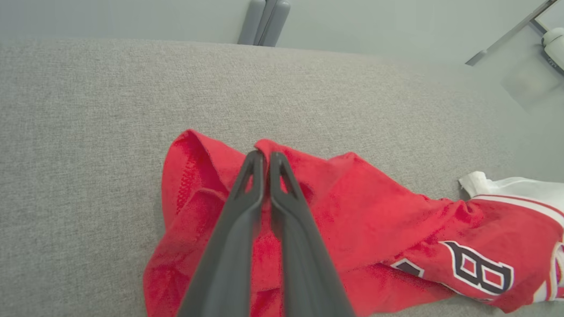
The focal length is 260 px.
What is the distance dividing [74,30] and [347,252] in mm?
661

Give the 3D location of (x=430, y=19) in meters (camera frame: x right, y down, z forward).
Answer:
(0.477, -0.450, 0.853)

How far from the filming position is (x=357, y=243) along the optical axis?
0.549ft

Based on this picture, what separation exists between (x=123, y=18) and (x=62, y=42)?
40.4cm

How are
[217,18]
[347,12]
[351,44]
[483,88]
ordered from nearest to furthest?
[483,88], [217,18], [347,12], [351,44]

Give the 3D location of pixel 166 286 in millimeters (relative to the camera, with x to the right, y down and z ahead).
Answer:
(-61, 67, 135)

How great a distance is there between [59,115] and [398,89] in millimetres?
385

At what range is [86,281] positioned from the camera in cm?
13.4

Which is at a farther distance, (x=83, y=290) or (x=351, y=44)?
(x=351, y=44)

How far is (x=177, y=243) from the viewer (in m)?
0.125

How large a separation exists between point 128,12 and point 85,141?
19.44 inches

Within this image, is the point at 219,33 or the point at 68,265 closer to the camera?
the point at 68,265

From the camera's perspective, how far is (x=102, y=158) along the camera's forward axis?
0.544 feet

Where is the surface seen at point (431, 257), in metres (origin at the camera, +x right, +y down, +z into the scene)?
(0.102, 0.068, 0.191)

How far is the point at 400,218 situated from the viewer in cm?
18.8

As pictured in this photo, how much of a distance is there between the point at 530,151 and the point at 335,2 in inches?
21.09

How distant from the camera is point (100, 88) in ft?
0.627

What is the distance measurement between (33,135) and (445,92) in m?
0.519

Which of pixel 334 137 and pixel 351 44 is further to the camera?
pixel 351 44

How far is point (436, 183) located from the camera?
297 mm

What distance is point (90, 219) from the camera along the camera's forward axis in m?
0.147

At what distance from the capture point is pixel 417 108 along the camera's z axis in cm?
36.7

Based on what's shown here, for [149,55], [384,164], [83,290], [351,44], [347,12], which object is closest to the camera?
[83,290]
